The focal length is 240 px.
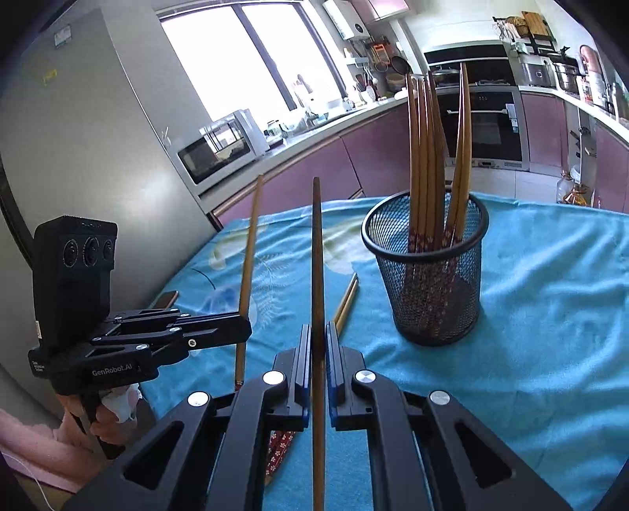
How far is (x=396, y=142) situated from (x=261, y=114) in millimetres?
955

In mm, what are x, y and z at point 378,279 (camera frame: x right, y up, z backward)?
(69, -8, -260)

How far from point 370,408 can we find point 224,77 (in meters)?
1.83

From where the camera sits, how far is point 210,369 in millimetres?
255

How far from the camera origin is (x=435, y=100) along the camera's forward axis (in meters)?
0.14

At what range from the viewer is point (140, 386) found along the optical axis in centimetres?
27.8

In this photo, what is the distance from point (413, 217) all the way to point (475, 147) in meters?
2.28

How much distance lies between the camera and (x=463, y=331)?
163mm

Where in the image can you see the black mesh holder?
[429, 275]

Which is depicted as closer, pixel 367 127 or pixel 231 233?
pixel 231 233

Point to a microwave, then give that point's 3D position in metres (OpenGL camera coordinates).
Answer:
(220,151), at (-0.393, 0.498, -0.857)

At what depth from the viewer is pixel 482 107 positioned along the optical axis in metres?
1.29

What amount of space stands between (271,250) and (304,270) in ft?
0.36

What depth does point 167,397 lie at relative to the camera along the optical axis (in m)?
0.24

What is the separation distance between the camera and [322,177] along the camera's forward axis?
1.02m

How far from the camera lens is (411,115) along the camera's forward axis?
0.16 meters

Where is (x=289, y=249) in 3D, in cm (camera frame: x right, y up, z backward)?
(-4.3, 3.8, -39.0)

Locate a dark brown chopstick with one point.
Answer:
(317, 256)

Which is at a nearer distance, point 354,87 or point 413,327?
point 413,327

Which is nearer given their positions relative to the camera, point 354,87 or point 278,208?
point 278,208
